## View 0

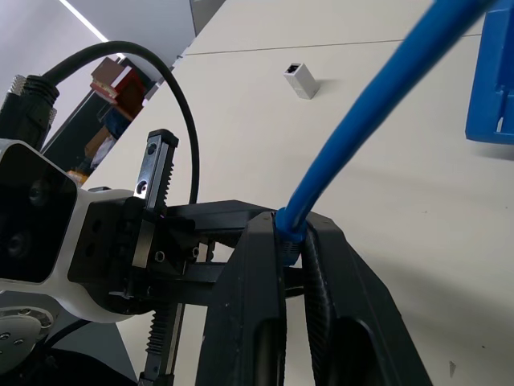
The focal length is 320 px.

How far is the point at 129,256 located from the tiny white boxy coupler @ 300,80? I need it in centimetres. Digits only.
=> 24.3
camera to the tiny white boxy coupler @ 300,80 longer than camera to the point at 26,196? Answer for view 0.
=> yes
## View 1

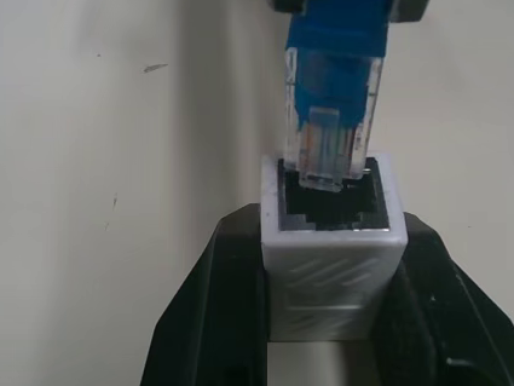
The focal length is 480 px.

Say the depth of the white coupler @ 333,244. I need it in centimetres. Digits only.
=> 6.7
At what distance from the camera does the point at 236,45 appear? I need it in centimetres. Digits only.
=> 14.9
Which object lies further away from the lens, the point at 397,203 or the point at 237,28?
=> point at 237,28
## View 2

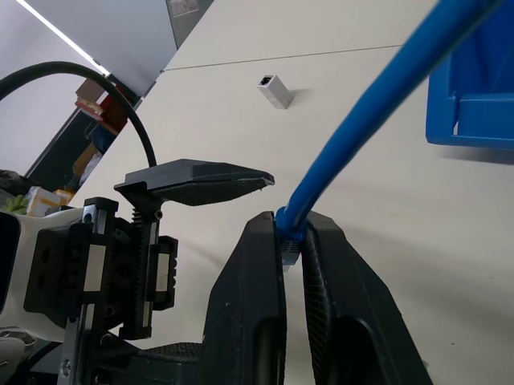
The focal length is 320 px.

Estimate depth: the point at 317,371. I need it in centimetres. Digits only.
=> 6.7
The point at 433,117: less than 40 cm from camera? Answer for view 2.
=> yes
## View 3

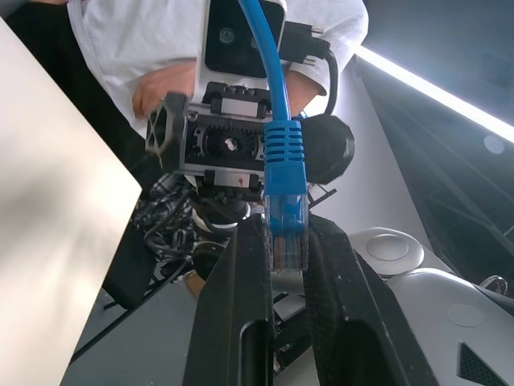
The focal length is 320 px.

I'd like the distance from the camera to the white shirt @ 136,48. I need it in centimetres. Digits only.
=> 62.7
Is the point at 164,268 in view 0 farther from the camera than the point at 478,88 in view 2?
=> no
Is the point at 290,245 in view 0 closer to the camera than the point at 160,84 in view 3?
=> yes
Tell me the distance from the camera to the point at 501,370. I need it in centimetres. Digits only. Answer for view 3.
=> 16.0
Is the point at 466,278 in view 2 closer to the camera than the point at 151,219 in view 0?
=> no
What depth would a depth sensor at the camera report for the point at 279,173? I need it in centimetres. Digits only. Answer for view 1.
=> 7.7
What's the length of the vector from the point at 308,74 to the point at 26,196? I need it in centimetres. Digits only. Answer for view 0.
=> 26.9
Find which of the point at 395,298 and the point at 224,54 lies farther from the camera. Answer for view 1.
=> point at 224,54
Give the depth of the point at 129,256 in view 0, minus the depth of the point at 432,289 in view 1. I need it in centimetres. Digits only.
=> 7.2
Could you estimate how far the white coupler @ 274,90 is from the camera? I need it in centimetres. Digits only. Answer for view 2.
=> 31.4
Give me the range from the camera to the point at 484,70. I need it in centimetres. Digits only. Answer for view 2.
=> 18.5
